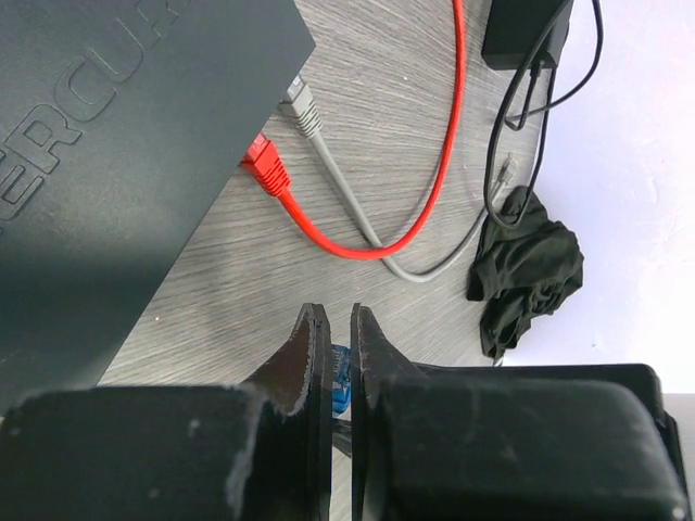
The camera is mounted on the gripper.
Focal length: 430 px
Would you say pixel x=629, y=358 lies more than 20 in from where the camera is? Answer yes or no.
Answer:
Yes
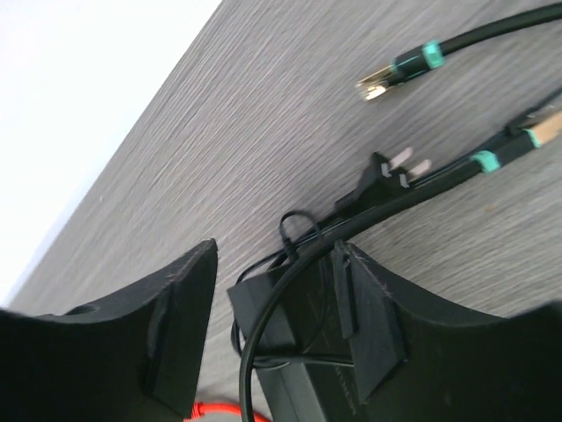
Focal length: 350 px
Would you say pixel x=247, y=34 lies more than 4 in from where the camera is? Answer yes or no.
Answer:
Yes
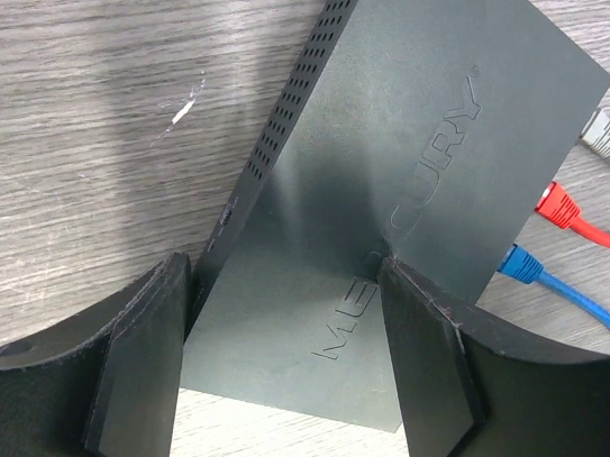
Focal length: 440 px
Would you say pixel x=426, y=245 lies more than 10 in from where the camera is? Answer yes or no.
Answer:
No
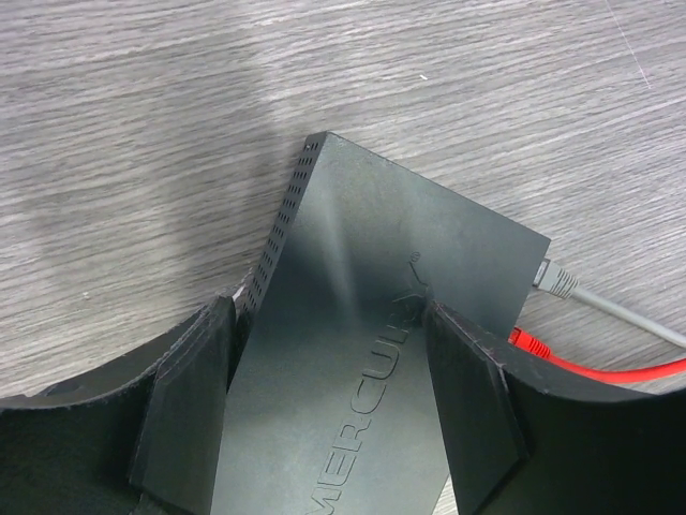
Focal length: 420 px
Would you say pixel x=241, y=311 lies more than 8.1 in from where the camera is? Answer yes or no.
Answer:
No
